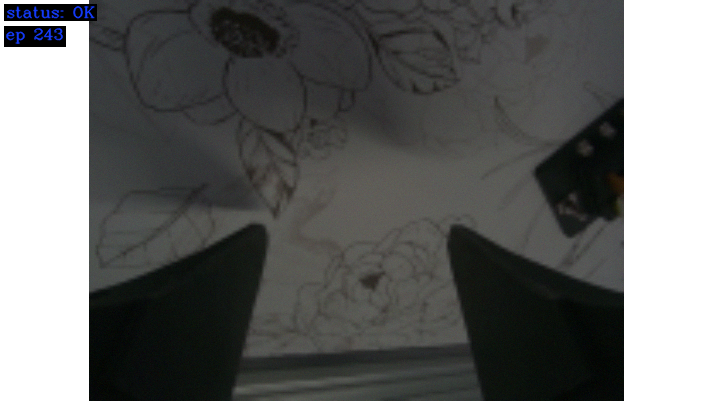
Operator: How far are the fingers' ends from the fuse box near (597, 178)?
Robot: 0.157 m
